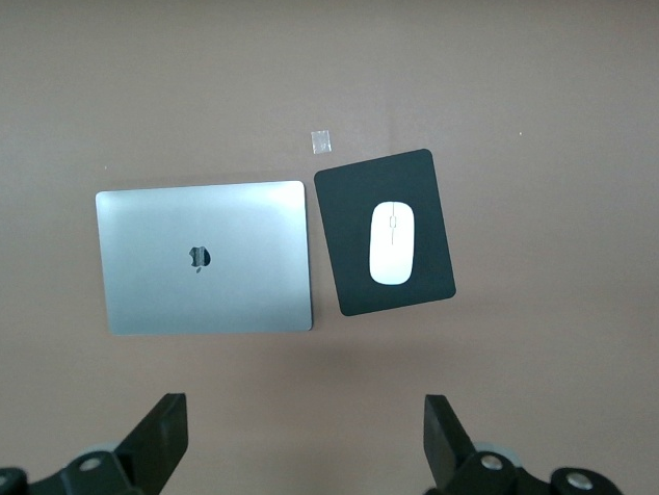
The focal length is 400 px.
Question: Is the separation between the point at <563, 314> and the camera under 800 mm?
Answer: Yes

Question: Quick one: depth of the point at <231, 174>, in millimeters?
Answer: Approximately 567 mm

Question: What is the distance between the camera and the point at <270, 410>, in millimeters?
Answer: Approximately 597 mm

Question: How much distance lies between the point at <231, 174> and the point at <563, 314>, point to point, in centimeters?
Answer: Approximately 50.1 cm

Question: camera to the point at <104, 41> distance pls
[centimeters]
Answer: Approximately 56.3 cm

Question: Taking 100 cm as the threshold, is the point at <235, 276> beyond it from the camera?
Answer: No

